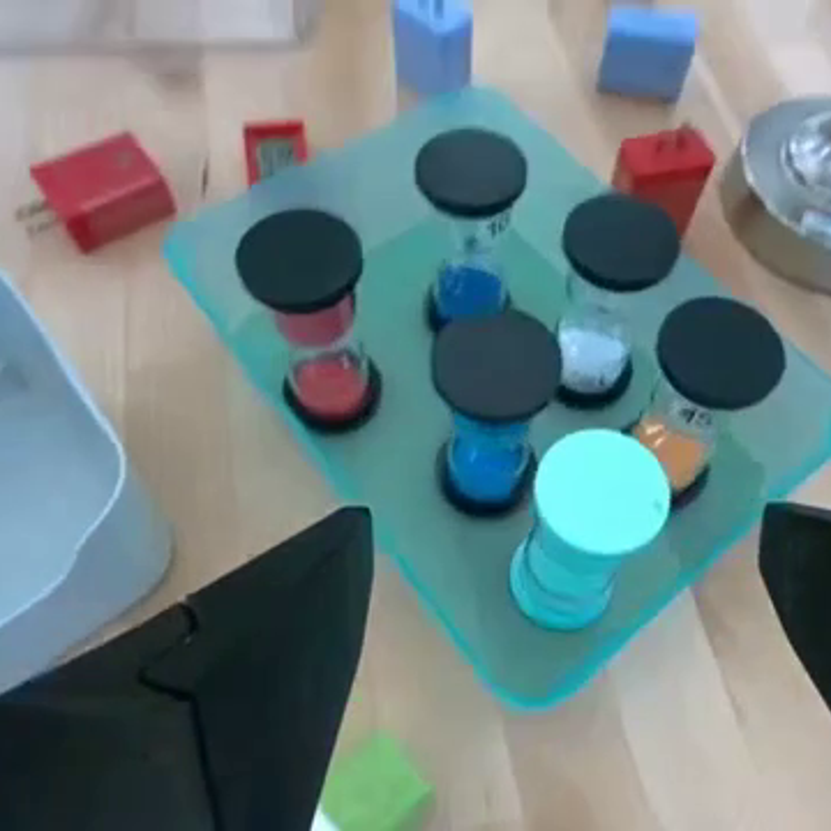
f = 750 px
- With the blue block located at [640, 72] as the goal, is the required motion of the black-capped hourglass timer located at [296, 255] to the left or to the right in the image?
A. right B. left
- A
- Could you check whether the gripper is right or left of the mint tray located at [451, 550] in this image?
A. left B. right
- B
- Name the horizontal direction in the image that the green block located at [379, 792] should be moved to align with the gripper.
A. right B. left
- A
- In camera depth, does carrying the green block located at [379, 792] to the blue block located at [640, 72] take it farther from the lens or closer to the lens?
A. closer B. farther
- B
